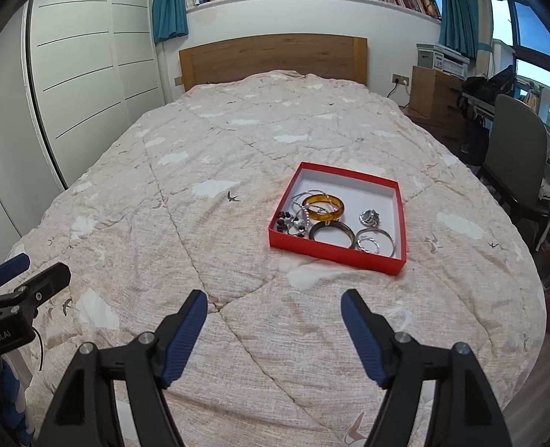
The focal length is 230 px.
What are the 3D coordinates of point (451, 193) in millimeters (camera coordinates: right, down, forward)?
(425, -78, 422)

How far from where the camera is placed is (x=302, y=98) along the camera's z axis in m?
1.088

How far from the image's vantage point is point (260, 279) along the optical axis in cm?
30.0

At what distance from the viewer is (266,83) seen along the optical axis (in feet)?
4.196

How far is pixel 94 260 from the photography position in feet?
1.117

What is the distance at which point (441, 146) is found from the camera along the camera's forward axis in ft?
1.968

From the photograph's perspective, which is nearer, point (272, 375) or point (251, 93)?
point (272, 375)

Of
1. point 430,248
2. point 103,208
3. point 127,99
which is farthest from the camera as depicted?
point 127,99

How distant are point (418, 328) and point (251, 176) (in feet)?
1.396

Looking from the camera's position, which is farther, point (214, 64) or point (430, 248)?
point (214, 64)

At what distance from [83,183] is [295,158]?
733 millimetres

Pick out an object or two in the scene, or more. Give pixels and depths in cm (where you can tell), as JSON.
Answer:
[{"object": "shallow red box", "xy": [335, 249], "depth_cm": 29.8}, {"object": "wooden cabinet", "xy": [432, 90], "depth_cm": 117.5}, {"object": "chunky ring", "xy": [370, 217]}, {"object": "amber bangle", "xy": [323, 207]}, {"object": "grey chair", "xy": [514, 157]}, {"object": "beaded bracelet", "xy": [291, 223]}]

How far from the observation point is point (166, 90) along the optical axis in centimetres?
171.4

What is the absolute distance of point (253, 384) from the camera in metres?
0.197

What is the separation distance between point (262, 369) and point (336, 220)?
26.2cm

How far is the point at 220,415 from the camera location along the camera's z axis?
157mm

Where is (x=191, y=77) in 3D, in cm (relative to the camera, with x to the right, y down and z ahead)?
(-72.4, -129.0, 158.8)

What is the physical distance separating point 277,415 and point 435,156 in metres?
0.744
